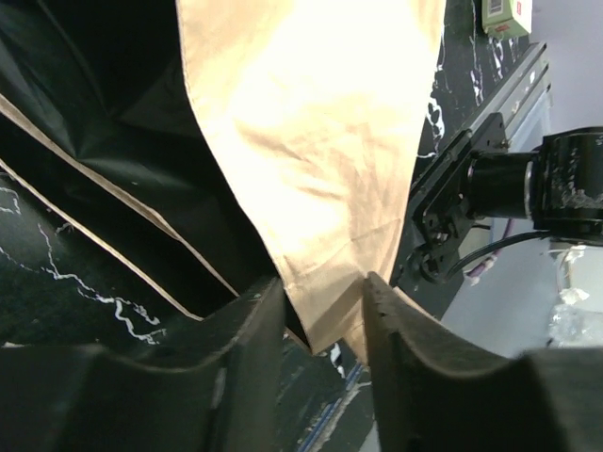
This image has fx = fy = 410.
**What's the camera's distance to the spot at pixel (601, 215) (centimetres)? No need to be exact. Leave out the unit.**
28

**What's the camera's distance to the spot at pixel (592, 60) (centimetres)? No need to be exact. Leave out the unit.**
50

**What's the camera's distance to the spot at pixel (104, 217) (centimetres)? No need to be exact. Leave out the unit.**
16

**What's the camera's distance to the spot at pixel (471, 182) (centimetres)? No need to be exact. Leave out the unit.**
37

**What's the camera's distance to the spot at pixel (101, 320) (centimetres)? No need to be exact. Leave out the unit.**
17

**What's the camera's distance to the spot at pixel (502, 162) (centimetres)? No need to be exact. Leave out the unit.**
35

